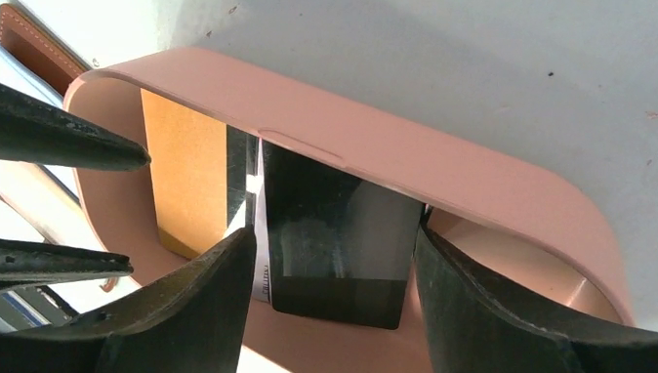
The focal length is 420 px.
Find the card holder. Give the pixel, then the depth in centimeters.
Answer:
[24,32], 19.7 centimeters

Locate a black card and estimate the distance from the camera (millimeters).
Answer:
[341, 235], 150 millimeters

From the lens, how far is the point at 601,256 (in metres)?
0.10

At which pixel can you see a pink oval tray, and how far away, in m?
(361, 139), 0.117 m

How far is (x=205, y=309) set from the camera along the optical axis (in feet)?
0.32

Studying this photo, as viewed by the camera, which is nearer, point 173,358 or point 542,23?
point 173,358

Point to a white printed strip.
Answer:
[259,246]

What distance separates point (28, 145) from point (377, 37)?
0.10m

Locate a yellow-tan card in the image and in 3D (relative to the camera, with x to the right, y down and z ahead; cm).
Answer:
(188,174), at (-5.2, -0.5, 15.9)

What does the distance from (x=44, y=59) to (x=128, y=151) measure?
0.407 ft

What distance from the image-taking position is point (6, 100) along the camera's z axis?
0.10 meters

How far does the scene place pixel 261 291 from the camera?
17.7 centimetres

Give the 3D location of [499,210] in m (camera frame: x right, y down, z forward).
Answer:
(0.040, 0.006, 0.098)

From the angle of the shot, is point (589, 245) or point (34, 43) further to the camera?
point (34, 43)

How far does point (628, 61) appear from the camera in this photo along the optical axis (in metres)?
0.10

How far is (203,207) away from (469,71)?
0.357ft

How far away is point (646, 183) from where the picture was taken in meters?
0.11

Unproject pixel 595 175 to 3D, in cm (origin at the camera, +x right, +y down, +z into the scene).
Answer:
(7.7, -0.3, 11.9)

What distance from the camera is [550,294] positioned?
139mm

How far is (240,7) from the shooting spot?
0.14m
